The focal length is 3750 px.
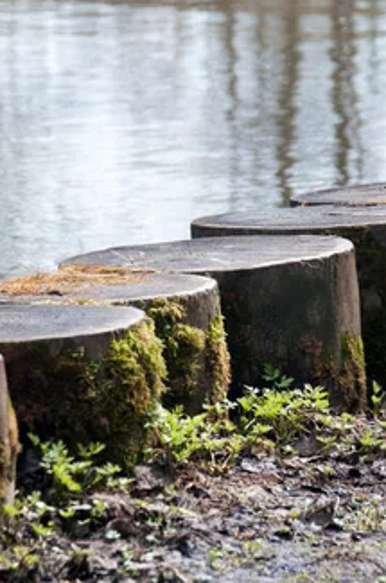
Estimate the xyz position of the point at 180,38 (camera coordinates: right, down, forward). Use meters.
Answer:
(-0.09, -1.74, 25.72)

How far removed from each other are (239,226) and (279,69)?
12523 mm

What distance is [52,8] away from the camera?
1097 inches

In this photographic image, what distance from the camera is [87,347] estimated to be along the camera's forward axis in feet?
30.1

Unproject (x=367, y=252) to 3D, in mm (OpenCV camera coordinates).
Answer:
(533, -121, 11494)

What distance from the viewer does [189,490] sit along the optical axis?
373 inches

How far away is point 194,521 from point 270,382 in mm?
1996

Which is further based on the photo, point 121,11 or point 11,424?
point 121,11

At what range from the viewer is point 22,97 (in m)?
22.1

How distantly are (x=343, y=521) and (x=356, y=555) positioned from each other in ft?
1.75

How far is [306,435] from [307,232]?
43.0 inches

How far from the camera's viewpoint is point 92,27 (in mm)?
26396

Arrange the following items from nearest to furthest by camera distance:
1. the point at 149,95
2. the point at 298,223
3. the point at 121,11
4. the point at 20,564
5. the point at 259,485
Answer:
1. the point at 20,564
2. the point at 259,485
3. the point at 298,223
4. the point at 149,95
5. the point at 121,11

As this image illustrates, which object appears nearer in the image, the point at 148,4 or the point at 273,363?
the point at 273,363

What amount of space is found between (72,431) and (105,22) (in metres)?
17.7

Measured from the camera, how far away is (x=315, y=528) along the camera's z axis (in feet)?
29.2

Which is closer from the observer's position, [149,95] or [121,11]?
[149,95]

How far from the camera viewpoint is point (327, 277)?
1074cm

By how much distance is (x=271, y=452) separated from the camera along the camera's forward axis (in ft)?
33.3

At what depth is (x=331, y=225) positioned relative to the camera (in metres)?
11.5

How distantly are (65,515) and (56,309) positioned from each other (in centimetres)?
106

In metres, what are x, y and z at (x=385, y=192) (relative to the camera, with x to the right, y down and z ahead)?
(0.65, -0.33, 12.62)

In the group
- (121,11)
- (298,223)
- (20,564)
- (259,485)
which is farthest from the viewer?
(121,11)
